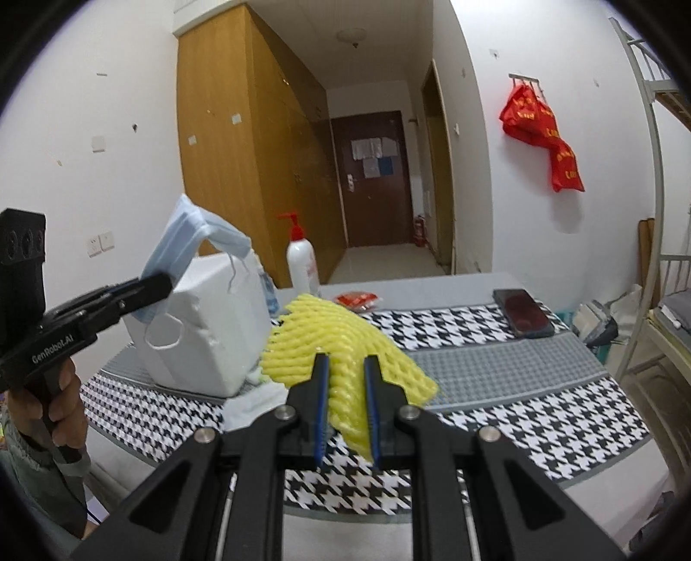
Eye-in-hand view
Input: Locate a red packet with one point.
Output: 359,300
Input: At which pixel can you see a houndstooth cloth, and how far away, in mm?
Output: 540,410, 214 millimetres
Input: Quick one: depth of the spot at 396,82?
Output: 2909 millimetres
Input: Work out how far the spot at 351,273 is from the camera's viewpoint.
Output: 3002 millimetres
